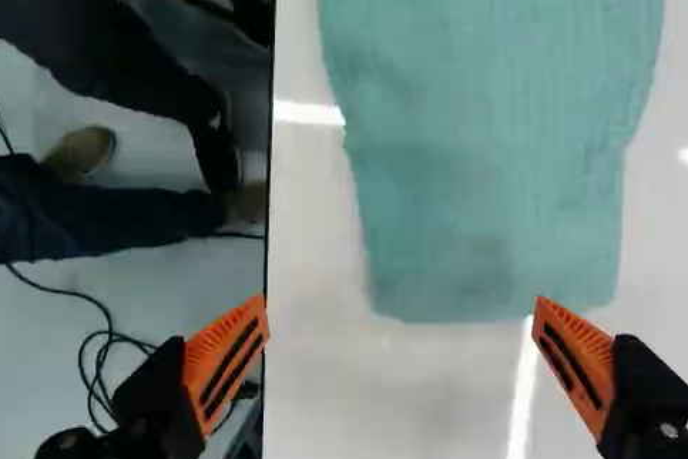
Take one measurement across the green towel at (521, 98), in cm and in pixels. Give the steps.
Actual size ≈ 17.8 cm
Endpoints: (336, 98), (645, 98)
Apparent size = 645 − 336 = 309 px
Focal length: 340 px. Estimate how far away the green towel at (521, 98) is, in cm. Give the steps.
Distance from the camera = focal length × actual size / apparent size = 340 × 17.8 / 309 = 19.6 cm
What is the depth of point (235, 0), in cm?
73.7
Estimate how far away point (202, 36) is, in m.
0.89
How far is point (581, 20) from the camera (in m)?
0.19
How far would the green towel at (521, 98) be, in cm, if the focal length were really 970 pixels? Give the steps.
Distance from the camera = focal length × actual size / apparent size = 970 × 17.8 / 309 = 55.9 cm
